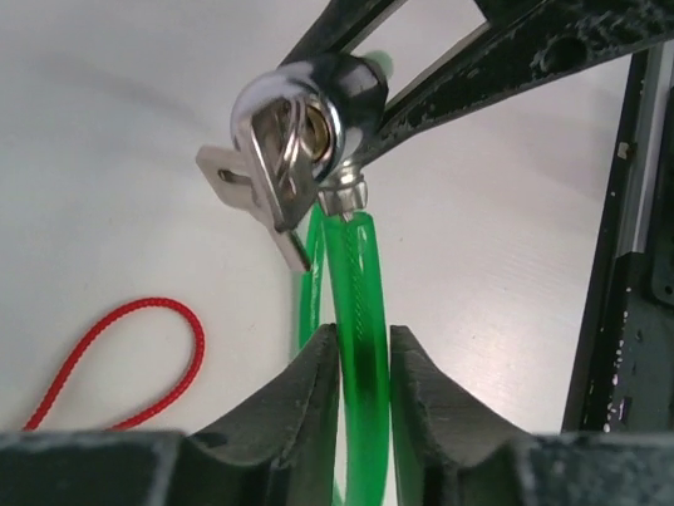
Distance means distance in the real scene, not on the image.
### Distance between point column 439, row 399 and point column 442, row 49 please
Just about 0.372 m.

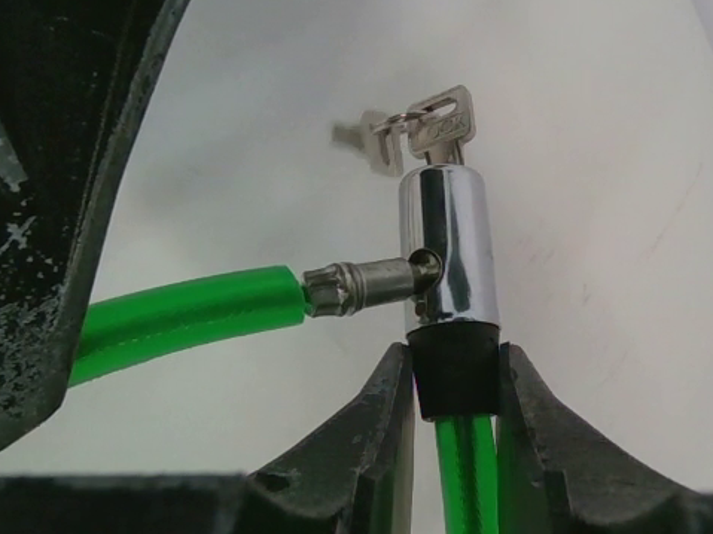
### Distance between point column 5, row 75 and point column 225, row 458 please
Just about 0.177 m.

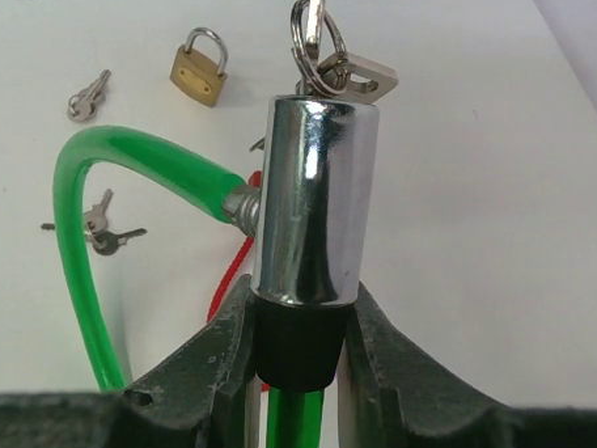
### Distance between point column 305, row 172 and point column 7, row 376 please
Just about 0.247 m.

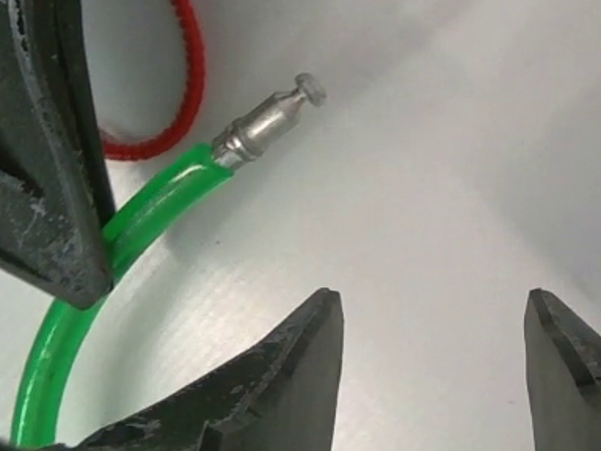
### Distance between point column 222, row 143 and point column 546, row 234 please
Just about 0.095 m.

